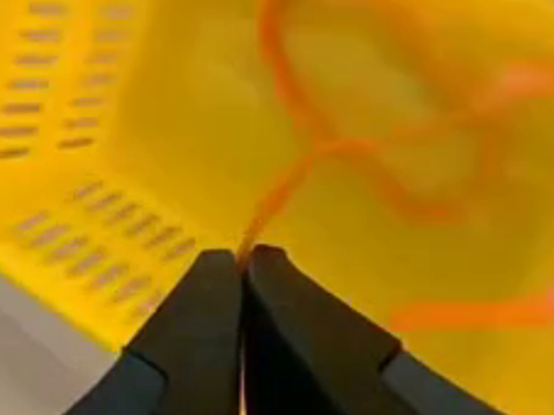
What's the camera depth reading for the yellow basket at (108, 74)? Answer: 22.7 centimetres
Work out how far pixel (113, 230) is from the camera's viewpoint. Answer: 22.4 centimetres
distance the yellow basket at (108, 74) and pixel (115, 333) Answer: 8.0 centimetres
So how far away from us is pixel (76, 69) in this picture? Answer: 21.5 centimetres
